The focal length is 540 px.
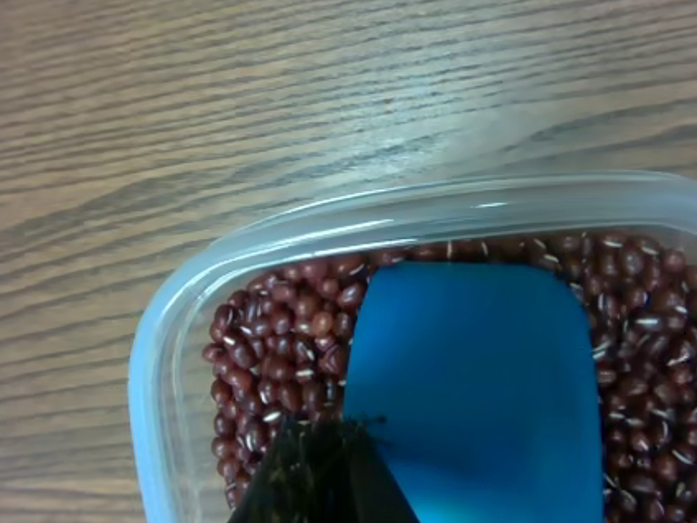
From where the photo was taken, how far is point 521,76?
0.579 feet

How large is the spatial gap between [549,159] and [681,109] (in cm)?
4.2

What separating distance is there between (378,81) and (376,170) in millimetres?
31

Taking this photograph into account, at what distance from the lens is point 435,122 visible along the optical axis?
18.3 centimetres

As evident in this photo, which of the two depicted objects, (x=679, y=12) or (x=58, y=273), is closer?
(x=679, y=12)

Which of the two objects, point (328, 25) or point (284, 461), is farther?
point (328, 25)

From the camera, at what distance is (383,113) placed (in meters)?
0.185

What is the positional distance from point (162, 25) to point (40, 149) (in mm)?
70

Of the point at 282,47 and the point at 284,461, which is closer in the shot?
the point at 284,461

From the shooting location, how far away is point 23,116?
0.209 m

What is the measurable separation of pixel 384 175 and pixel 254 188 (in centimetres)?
4.8

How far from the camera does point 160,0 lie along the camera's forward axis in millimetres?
195

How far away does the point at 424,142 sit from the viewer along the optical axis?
0.184 metres

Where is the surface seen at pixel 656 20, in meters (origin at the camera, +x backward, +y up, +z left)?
(-0.168, 0.076, -0.097)

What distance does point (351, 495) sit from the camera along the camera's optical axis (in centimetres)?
6.8

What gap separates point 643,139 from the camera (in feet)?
0.565

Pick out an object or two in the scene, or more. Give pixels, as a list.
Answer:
- beans [284, 350]

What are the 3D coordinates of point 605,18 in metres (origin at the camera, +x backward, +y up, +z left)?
(-0.171, 0.077, -0.082)
